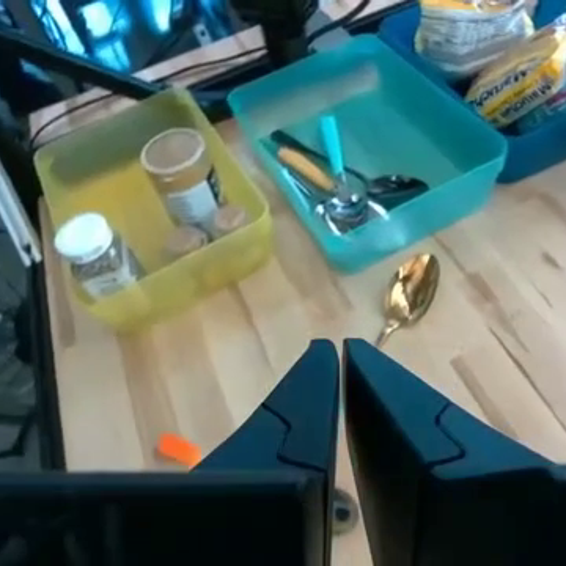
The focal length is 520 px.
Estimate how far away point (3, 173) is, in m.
0.557
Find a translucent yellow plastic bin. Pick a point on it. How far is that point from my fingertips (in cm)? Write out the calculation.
Where the fingertips would meet: pixel (347, 368), depth ~ 10.9 cm
Translucent yellow plastic bin: pixel (211, 250), depth ~ 44.2 cm
Ahead = object depth - fingertip depth = 44.2 - 10.9 = 33.3 cm
Right of the fingertips ~ -8.4 cm
Down from the fingertips ~ -4.4 cm
Total distance = sqrt(ahead**2 + right**2 + down**2) = sqrt(33.3**2 + (-8.4)**2 + (-4.4)**2) = 34.6 cm
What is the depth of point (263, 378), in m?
0.432
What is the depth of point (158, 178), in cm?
44.5
